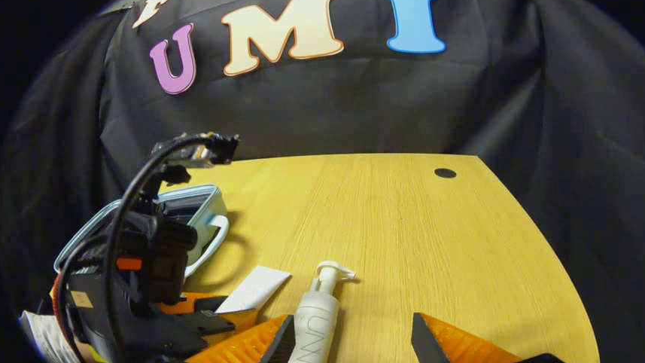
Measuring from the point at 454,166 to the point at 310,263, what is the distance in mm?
502

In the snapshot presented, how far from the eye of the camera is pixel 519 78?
1.769 ft

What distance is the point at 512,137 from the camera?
24.79 inches

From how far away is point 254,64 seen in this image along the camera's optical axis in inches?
26.90

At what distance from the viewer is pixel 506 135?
0.634 m

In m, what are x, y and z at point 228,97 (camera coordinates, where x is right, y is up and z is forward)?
(-0.329, 0.338, 0.749)

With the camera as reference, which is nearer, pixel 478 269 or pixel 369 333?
pixel 369 333

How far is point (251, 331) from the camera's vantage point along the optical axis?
4.27 inches

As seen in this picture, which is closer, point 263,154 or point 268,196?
point 268,196

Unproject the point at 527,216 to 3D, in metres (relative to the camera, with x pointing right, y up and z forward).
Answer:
(0.405, -0.061, 0.350)

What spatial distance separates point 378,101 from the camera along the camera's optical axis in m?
0.688

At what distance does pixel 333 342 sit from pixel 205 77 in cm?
92.3

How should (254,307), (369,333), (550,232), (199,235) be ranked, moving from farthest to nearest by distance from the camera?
1. (550,232)
2. (199,235)
3. (254,307)
4. (369,333)

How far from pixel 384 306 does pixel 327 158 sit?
56.4cm

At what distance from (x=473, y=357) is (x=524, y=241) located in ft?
1.199

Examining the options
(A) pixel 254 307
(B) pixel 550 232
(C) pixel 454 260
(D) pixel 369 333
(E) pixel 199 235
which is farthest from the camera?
(B) pixel 550 232

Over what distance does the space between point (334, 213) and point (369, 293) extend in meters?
0.213

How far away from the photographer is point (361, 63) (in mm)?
643

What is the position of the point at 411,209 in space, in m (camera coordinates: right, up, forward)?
(0.171, -0.059, 0.442)

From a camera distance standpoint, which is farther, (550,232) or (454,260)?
(550,232)

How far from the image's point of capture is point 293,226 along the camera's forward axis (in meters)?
0.448

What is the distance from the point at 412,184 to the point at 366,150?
0.272 metres

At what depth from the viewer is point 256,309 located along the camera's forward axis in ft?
0.843
